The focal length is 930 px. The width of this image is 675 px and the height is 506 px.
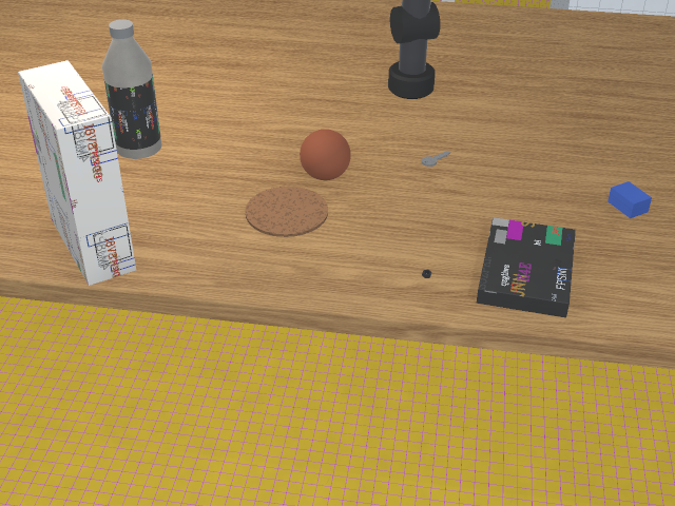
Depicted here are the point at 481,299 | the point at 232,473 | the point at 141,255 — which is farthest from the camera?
the point at 232,473

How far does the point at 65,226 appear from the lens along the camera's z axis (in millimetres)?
1068

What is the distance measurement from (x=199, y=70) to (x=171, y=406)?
0.630m

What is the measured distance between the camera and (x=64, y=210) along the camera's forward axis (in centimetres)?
103.9

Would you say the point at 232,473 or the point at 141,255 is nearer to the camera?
the point at 141,255

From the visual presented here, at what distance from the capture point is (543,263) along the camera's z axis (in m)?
1.059

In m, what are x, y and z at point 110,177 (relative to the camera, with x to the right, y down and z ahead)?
(-0.242, -0.080, 0.992)

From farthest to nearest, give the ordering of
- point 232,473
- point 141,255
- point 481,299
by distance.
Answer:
1. point 232,473
2. point 141,255
3. point 481,299

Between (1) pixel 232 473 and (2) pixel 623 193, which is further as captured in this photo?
(1) pixel 232 473

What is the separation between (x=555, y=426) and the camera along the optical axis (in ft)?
5.541

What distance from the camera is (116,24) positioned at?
3.873ft

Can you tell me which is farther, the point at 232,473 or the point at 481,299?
the point at 232,473

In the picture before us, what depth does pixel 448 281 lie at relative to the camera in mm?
1065

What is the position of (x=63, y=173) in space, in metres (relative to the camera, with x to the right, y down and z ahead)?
(-0.285, -0.083, 0.970)

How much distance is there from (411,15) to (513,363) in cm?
77.2

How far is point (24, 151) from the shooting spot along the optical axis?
1283 millimetres

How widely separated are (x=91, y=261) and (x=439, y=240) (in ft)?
1.337

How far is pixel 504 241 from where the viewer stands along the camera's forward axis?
108.9 centimetres

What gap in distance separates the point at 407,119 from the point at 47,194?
1.716ft

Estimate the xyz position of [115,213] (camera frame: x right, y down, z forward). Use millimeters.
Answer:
(-243, -43, 1021)

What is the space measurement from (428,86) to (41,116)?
0.619 metres

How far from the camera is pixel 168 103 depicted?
4.557ft

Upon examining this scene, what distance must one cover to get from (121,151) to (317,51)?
41.8 centimetres
